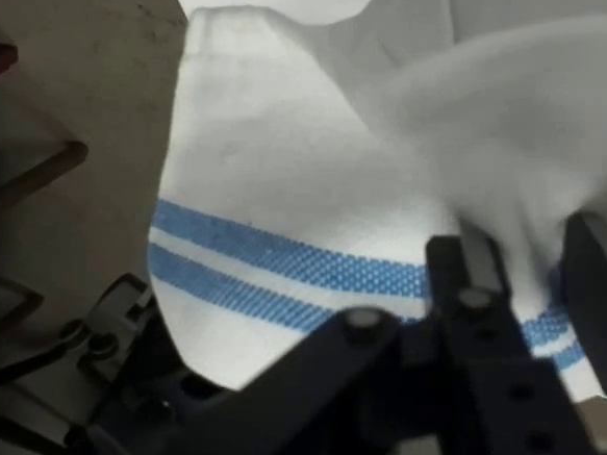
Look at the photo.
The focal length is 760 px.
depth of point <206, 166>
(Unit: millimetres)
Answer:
205
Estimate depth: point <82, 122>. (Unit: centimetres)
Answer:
170.6
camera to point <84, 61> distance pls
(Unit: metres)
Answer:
1.598
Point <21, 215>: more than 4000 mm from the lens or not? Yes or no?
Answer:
No
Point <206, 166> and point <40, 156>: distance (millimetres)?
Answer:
1708
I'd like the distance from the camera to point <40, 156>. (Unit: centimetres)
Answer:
180.9
